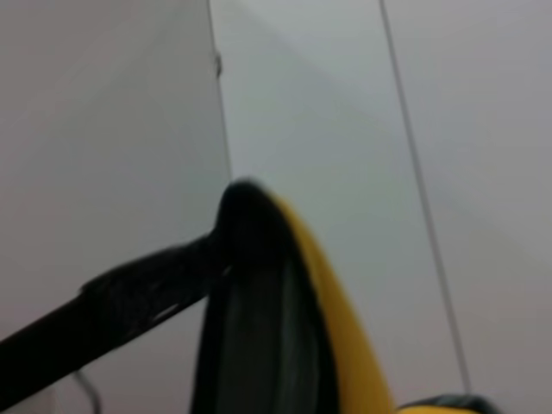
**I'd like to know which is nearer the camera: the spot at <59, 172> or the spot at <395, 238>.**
the spot at <395, 238>

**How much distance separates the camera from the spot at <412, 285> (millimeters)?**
625 millimetres

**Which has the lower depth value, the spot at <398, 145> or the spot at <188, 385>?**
the spot at <398, 145>

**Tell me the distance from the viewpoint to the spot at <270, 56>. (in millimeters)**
880 millimetres

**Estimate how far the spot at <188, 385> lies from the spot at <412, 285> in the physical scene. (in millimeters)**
389 millimetres

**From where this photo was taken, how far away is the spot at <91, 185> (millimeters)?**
812 millimetres

